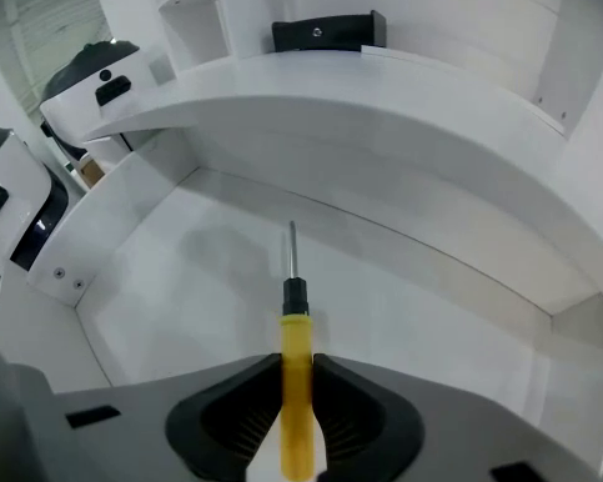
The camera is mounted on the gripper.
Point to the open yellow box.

Not in frame.

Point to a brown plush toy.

No brown plush toy in this image.

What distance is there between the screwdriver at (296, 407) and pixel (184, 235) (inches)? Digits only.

7.7

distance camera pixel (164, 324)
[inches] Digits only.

5.3

